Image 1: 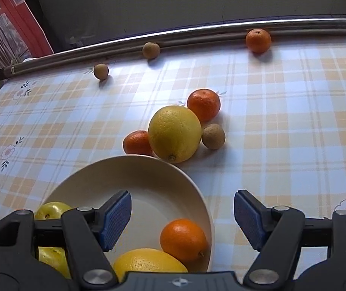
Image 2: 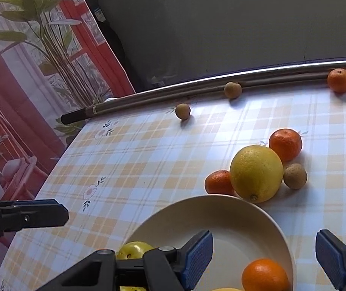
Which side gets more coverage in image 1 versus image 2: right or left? Right.
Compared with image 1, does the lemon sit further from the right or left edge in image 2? Left.
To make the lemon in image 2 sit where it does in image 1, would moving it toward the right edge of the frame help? No.
